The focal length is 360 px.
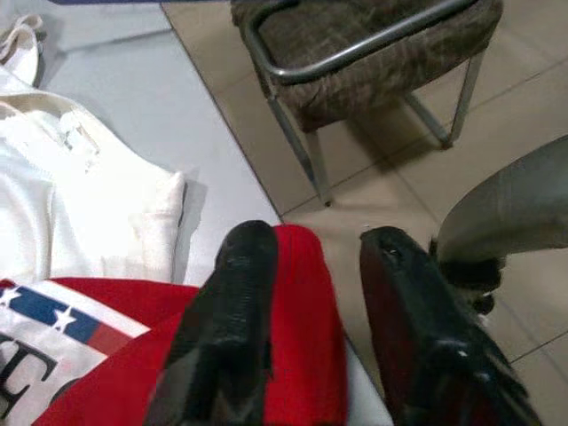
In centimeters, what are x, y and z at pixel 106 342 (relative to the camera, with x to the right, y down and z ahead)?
(-8.0, 5.6, 16.0)

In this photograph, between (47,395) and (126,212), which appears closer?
(47,395)

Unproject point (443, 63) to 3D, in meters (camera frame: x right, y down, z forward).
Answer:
(0.288, -0.278, 0.661)

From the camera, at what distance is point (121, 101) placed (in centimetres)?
25.7

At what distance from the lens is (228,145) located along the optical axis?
0.214 m

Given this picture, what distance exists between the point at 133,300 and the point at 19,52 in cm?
26.5

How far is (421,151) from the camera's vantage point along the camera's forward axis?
1.018 m

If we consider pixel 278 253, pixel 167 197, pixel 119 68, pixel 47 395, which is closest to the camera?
pixel 278 253

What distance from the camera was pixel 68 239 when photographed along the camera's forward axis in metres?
0.200

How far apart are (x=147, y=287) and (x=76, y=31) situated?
0.879ft

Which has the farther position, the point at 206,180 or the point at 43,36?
the point at 43,36

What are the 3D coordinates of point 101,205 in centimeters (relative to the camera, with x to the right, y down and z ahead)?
(-10.6, -0.5, 20.7)

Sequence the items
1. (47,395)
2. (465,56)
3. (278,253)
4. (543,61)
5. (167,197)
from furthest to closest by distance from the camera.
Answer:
(543,61)
(465,56)
(167,197)
(47,395)
(278,253)

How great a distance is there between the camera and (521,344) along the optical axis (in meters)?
0.798

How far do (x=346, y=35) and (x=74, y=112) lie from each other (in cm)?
54.4

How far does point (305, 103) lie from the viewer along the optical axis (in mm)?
638

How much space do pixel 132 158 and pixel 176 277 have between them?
8.9 centimetres

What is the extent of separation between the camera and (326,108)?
655mm

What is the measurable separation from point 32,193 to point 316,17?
64.6 centimetres

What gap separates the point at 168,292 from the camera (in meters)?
0.168

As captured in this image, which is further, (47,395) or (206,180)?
(206,180)

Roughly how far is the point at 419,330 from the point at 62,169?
0.236m

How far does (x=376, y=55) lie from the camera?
63.0 cm
